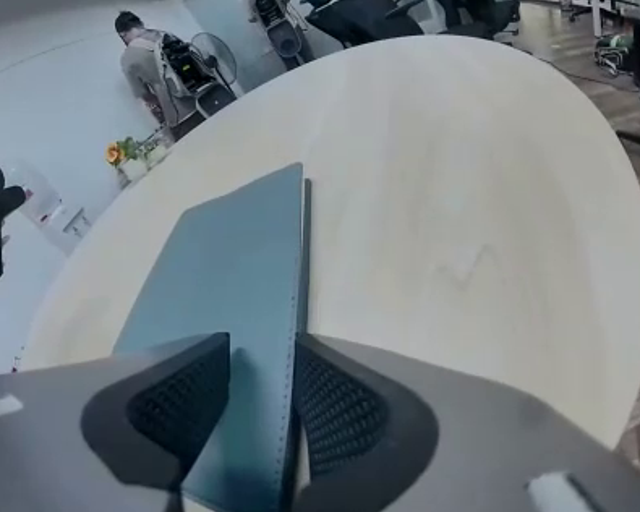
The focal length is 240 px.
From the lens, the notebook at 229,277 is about 13.8 cm away.
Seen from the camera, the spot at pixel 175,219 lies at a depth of 27.2 cm.
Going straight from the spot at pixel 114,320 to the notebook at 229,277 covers 16.6 cm.
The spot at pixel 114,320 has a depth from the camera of 19.0 cm.
